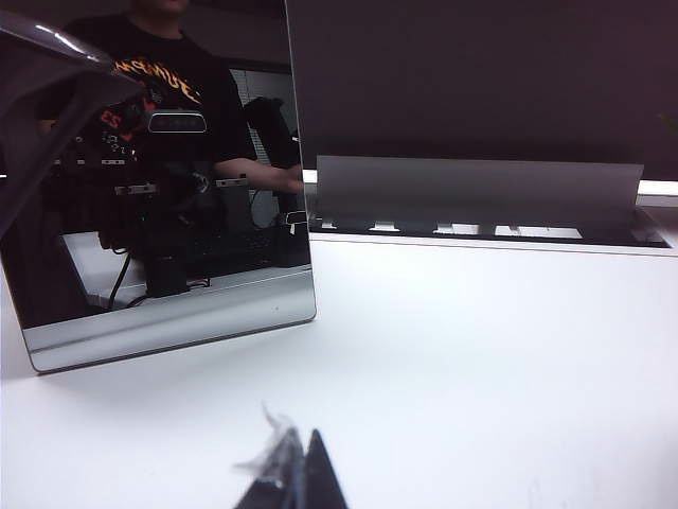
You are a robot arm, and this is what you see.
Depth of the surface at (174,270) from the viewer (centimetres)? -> 34.0 cm, roughly.
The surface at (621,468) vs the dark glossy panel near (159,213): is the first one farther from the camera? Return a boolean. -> false
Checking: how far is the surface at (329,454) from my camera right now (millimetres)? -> Somewhere near 278 mm.
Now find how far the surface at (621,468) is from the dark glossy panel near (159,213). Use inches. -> approx 12.6 in
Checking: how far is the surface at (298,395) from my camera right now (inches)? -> It's roughly 12.6 in from the lens.
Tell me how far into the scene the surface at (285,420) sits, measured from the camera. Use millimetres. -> Approximately 300 mm.
